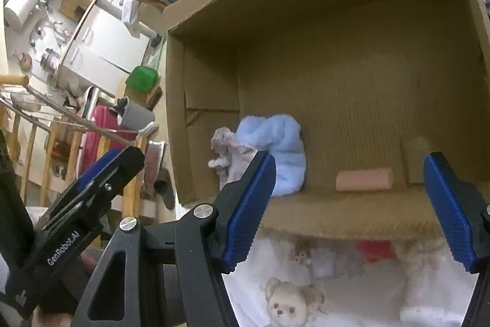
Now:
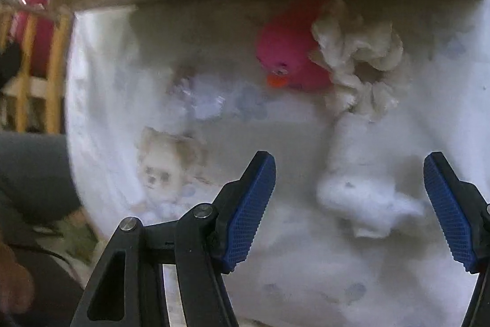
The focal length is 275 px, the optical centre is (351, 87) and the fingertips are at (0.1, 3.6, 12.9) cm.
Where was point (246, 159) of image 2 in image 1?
[352, 301]
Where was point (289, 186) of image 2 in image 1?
[383, 313]
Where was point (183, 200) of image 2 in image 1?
[308, 325]
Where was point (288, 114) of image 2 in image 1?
[379, 274]
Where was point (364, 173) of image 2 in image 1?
[427, 303]
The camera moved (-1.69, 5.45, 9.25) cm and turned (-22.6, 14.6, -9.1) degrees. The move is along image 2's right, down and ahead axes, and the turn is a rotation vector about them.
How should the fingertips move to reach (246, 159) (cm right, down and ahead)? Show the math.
Same point in image 1: (352, 301)
Lens distortion: too large to triangulate
Depth ≈ 14.8 cm
Right of the camera ≈ -6.1 cm
Down from the camera ≈ 4.2 cm
Offset = (right, down, depth) - fingertips = (-6.1, 4.2, 14.8) - (0.1, 3.6, 12.9) = (-6.2, 0.6, 1.9) cm
Would the fingertips close on that exact spot? no
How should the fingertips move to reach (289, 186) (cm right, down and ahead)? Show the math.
Same point in image 1: (383, 313)
Lens distortion: too large to triangulate
Depth ≈ 14.1 cm
Right of the camera ≈ -3.4 cm
Down from the camera ≈ 5.4 cm
Offset = (right, down, depth) - fingertips = (-3.4, 5.4, 14.1) - (0.1, 3.6, 12.9) = (-3.5, 1.8, 1.2) cm
Would the fingertips close on that exact spot? no
